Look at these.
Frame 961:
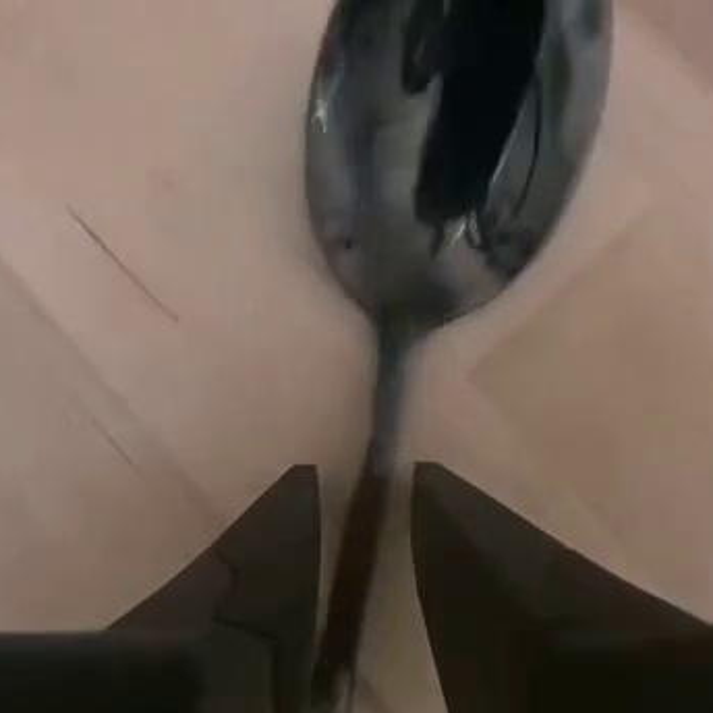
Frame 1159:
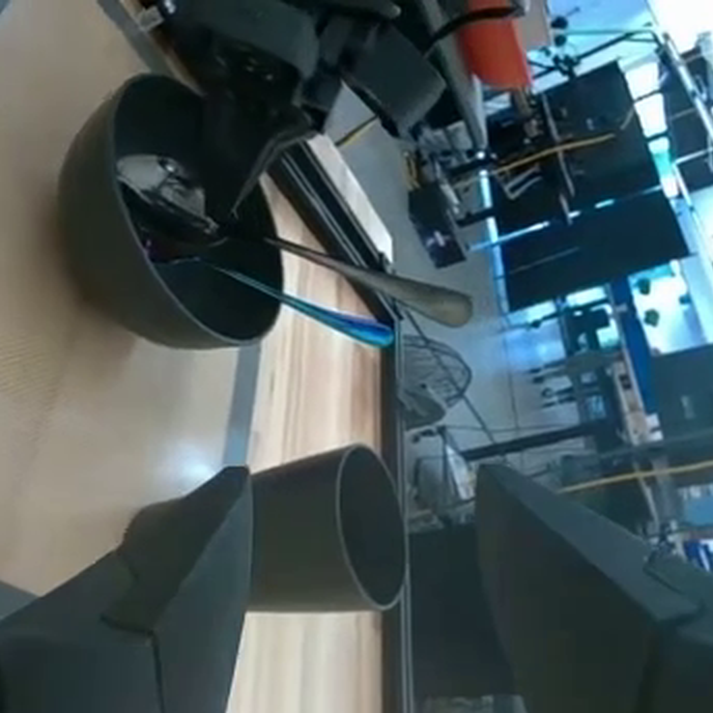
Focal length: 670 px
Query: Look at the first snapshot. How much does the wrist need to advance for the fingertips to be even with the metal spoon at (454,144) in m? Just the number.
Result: 0.009
